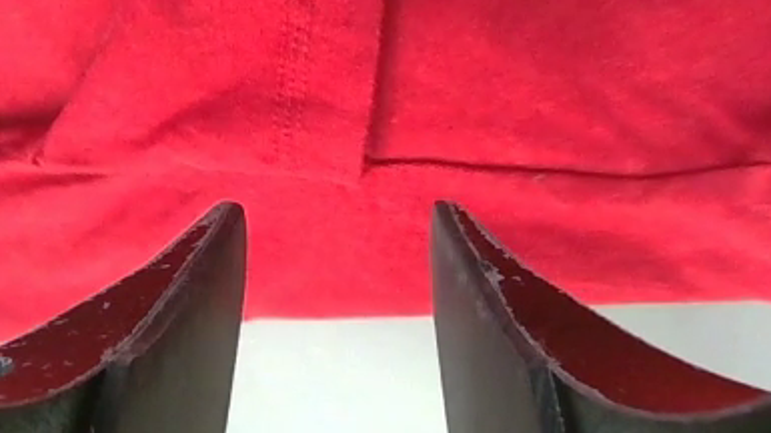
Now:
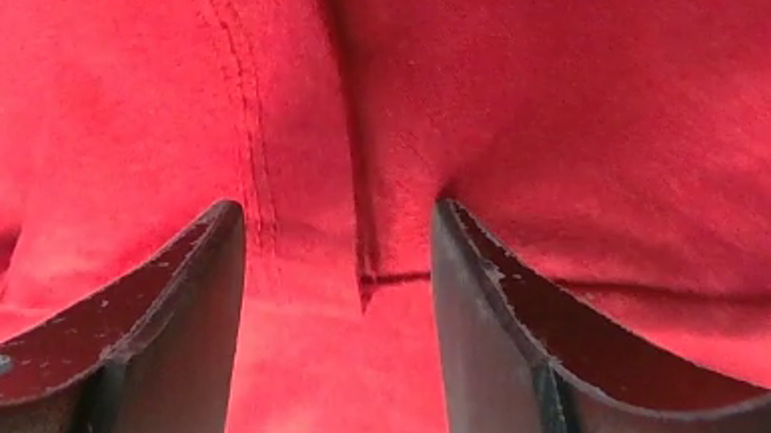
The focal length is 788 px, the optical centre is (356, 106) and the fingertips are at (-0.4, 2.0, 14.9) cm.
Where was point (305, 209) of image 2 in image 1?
[331, 90]
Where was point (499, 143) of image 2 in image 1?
[490, 52]
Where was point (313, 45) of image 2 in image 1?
out of view
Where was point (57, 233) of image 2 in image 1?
[104, 102]
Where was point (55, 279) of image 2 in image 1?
[95, 143]
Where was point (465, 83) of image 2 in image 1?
[473, 1]
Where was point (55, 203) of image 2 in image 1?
[106, 75]
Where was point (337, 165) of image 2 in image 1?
[365, 58]
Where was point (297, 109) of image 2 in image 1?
[344, 9]
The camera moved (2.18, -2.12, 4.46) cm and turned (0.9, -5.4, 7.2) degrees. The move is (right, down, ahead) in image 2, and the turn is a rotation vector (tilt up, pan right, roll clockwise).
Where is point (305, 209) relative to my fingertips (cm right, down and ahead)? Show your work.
Same point in image 1: (331, 90)
Lens distortion: small
With the camera's turn undone = (331, 90) rotated by (-0.9, 5.4, -7.2) degrees = (404, 101)
Parallax in y = 101 - 209 = -108 px
Pixels from centre = 101 - 106 = -5 px
Depth = (focal length × move down - pixels from centre × move ahead) / parallax = (788 × (-2.12) - (-5) × 4.46) / (-108) = (-1670.56 - (-22.3)) / (-108) = -1648.26 / (-108) = 15.3 cm
Right of the camera = (x - centre x) × depth / focal length = (305 - 356) × 15.3 / 788 = -1.0 cm
Down from the camera = (y - centre y) × depth / focal length = (209 - 106) × 15.3 / 788 = 2.0 cm
Offset = (right, down, depth) - fingertips = (-1.0, 2.0, 15.3) - (-0.4, 2.0, 14.9) = (-0.6, 0.0, 0.4) cm
Between the fingers? yes
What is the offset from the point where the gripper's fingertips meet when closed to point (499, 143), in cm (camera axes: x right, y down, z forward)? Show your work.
Same point in image 1: (490, 52)
Lens distortion: small
With the camera's turn undone = (490, 52) rotated by (-0.9, 5.4, -7.2) degrees = (560, 42)
Parallax in y = 42 - 143 = -101 px
Pixels from centre = 42 - 106 = -64 px
Depth = (focal length × move down - pixels from centre × move ahead) / parallax = (788 × (-2.12) - (-64) × 4.46) / (-101) = (-1670.56 - (-285.44)) / (-101) = -1385.12 / (-101) = 13.7 cm
Right of the camera = (x - centre x) × depth / focal length = (499 - 356) × 13.7 / 788 = 2.5 cm
Down from the camera = (y - centre y) × depth / focal length = (143 - 106) × 13.7 / 788 = 0.6 cm
Offset = (right, down, depth) - fingertips = (2.5, 0.6, 13.7) - (-0.4, 2.0, 14.9) = (2.9, -1.4, -1.2) cm
Between the fingers? no
